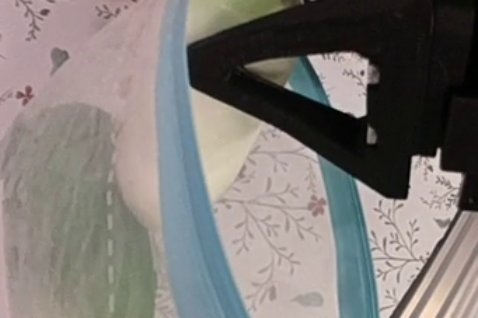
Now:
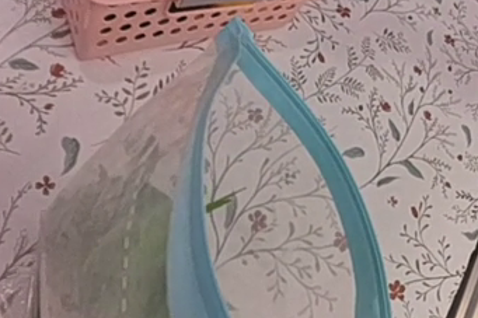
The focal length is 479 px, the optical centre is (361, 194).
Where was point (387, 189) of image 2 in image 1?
hidden
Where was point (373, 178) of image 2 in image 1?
hidden
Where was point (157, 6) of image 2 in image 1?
out of view
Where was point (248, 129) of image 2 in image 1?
hidden
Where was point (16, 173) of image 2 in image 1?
out of view
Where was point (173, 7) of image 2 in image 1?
out of view
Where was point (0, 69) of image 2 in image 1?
out of view
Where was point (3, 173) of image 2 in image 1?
out of view
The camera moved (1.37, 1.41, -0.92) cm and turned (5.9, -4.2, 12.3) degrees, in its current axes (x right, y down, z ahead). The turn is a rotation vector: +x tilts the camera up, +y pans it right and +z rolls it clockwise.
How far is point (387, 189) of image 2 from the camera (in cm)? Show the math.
Match in image 1: hidden, so can't triangulate
Depth ≈ 42.6 cm
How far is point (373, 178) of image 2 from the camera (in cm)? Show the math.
Match in image 1: hidden, so can't triangulate
Depth ≈ 42.1 cm
